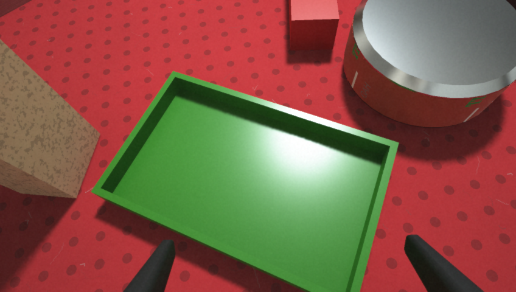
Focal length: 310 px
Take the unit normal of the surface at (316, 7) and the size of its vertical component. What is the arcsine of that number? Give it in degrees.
90
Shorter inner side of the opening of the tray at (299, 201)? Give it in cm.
7.2
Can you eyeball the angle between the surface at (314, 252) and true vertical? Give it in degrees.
90
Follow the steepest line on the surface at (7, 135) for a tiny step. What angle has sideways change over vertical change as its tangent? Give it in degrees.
0
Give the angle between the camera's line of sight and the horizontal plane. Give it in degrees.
63
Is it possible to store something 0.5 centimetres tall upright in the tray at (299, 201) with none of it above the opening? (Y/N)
Y
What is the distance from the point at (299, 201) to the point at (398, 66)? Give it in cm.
7.9
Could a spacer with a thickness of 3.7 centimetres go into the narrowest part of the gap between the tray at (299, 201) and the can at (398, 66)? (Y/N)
N
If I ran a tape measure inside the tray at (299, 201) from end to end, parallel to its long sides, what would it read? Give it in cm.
12.1
